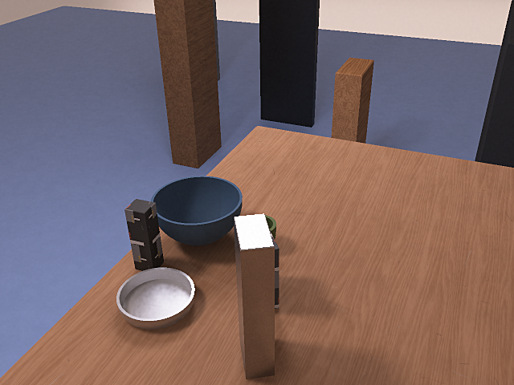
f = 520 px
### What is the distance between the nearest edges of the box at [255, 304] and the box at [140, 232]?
166 millimetres

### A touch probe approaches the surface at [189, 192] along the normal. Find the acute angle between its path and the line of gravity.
70 deg

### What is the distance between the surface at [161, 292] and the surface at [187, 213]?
160 millimetres

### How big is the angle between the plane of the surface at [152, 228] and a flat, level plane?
90 deg

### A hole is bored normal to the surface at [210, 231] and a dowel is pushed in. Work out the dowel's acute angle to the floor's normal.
78 deg

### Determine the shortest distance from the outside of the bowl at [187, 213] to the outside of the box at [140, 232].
10 millimetres

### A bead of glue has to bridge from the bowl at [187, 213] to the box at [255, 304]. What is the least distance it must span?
148 millimetres

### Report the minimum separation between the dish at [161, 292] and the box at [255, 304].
73 millimetres

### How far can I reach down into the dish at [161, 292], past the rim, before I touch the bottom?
14 millimetres

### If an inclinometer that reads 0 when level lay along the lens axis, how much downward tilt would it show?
32 deg

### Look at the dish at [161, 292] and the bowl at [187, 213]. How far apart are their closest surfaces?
44 millimetres

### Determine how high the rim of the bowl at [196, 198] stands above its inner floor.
62 millimetres

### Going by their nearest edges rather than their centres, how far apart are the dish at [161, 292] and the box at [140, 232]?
11 millimetres

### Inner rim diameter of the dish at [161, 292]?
87 millimetres

